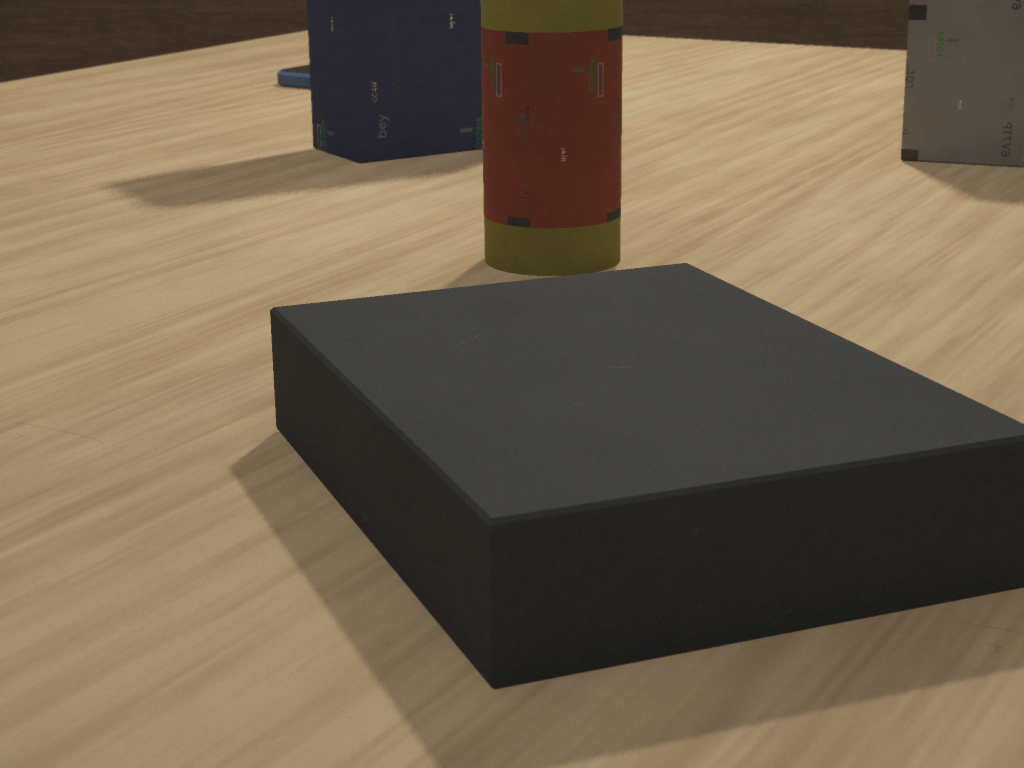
The spot at (957, 36) appears at a camera distance of 69.7 centimetres.
The spot at (815, 33) sits 321.1 centimetres from the camera.
Relative to the camera, the box located at (641, 465) sits at a depth of 29.7 centimetres.
The direct distance between the spot at (957, 36) and the box located at (641, 465) works out to 45.5 centimetres.
A straight line from the spot at (815, 33) to the spot at (572, 605) would be 305.2 centimetres long.
The photo places the spot at (321, 6) at a depth of 73.1 centimetres.
The scene depth at the spot at (777, 521) is 29.4 centimetres.
